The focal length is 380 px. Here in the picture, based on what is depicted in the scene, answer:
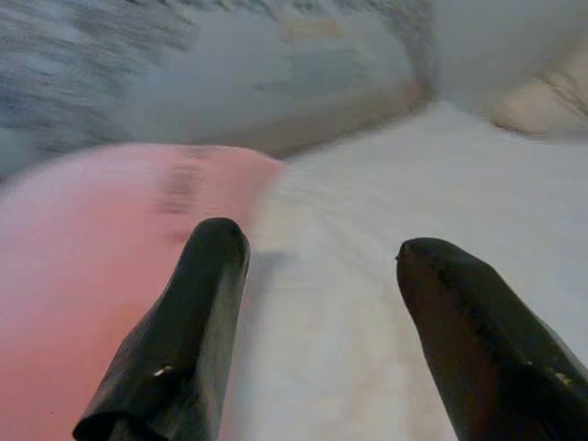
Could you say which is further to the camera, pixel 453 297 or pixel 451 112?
pixel 451 112

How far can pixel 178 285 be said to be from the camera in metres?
0.07

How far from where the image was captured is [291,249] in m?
0.43

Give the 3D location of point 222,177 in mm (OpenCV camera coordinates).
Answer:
(-64, -38, 340)

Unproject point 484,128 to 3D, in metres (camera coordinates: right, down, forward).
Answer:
(0.420, -0.203, 0.834)

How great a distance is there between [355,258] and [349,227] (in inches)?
2.60

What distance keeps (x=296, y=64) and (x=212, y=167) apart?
17.58 inches

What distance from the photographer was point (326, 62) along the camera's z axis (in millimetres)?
761

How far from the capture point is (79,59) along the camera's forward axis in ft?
1.47

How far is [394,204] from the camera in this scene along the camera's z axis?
1.718ft

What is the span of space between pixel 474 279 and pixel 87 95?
19.74 inches

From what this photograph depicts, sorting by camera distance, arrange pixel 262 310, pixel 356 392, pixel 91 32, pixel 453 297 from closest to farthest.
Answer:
pixel 453 297
pixel 356 392
pixel 262 310
pixel 91 32

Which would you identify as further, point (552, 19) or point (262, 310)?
point (552, 19)

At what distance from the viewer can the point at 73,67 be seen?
44.4 cm

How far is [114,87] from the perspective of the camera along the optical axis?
0.47m

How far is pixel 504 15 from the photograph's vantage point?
0.91 metres

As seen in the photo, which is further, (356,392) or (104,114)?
(104,114)

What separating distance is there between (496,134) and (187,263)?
884mm

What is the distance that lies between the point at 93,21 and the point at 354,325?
0.46 meters

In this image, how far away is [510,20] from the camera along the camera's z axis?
0.91 metres

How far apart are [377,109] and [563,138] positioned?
387mm

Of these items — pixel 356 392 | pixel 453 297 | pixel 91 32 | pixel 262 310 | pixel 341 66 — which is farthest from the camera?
pixel 341 66

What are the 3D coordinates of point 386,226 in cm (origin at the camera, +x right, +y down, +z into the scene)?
(11.5, 0.8, 47.2)
